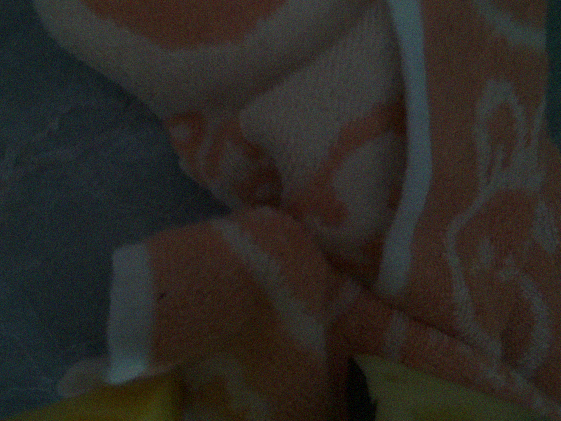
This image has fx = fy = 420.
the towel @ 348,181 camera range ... 3.1 in
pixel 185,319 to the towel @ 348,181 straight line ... 1.5 in
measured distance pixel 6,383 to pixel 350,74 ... 4.3 in
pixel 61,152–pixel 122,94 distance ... 0.8 in
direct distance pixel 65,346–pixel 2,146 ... 2.1 in
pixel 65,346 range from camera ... 4.0 in
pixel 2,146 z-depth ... 3.8 in
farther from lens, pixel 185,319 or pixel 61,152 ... Pixel 61,152
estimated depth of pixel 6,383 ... 3.9 in
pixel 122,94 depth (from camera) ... 4.0 in
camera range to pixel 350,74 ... 3.0 in
